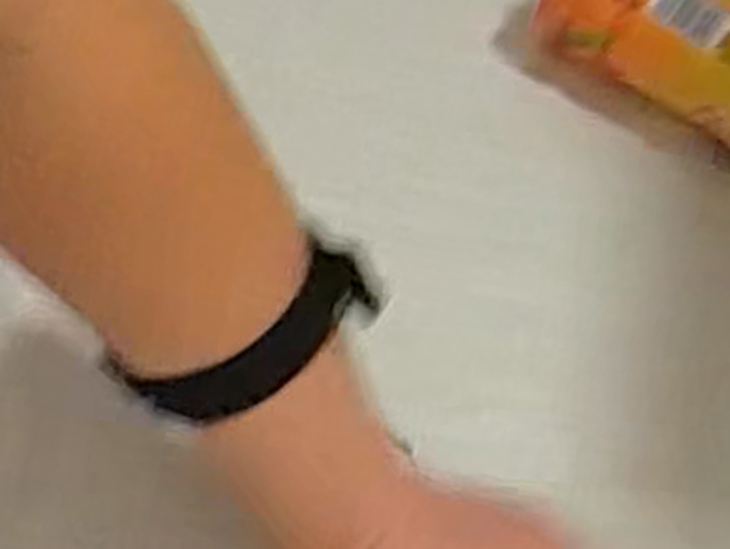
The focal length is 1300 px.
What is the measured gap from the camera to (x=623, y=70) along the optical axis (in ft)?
1.886

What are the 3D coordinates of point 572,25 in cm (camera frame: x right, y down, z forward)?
(8.9, -10.6, 57.3)

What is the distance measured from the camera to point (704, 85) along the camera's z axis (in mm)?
555

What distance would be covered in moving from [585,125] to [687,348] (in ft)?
0.388

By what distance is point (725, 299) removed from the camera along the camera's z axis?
1.781 feet

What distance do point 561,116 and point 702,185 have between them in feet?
0.231

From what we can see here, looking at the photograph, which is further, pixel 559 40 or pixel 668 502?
pixel 559 40

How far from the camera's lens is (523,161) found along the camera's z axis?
0.579 meters

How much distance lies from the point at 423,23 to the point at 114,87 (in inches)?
14.81

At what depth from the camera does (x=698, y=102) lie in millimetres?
560

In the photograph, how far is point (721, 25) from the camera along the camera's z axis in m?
0.540

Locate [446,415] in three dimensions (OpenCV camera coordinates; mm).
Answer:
(31, 54, 497)

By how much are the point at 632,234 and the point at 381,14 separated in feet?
0.559

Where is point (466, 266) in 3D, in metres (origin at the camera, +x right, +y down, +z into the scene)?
(0.042, -0.003, 0.544)

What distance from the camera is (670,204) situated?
1.852 ft

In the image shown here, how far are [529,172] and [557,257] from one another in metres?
0.046

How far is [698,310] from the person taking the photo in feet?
1.769

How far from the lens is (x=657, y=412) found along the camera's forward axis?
0.508 metres

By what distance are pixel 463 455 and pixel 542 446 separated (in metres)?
0.032
